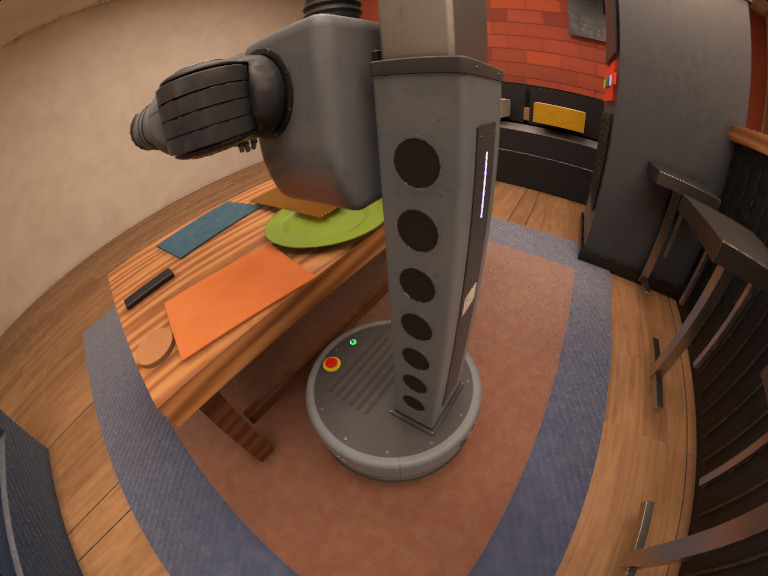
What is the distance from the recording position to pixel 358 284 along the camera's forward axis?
52.54 inches

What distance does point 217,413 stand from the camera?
0.53 m

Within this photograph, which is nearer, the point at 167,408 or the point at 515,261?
the point at 167,408

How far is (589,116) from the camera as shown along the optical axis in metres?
1.96

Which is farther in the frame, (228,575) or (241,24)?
(241,24)

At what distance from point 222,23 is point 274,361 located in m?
4.44

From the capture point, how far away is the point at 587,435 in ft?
2.22

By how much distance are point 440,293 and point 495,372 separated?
0.72m

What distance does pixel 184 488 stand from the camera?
60.1cm

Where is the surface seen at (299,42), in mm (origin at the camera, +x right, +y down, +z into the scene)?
(-76, -221, 186)

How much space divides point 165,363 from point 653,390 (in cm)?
142.6

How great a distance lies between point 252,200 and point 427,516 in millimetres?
1165

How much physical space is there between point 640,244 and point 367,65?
1.67 m

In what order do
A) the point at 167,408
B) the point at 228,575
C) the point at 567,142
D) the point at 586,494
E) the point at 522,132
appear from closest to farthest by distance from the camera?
the point at 167,408 → the point at 228,575 → the point at 586,494 → the point at 567,142 → the point at 522,132

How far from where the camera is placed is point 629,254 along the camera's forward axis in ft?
3.90

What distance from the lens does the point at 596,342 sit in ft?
3.12

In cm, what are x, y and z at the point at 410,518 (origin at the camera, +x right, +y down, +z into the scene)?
(6.8, 59.2, 57.5)

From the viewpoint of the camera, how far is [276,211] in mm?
909

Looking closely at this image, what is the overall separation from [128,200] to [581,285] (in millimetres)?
4401

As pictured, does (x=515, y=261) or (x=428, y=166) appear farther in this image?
(x=515, y=261)

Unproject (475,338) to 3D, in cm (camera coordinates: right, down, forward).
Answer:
(34.4, 19.0, 103.8)

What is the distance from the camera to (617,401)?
0.75 metres

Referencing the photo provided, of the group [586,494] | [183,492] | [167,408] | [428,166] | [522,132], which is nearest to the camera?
[428,166]
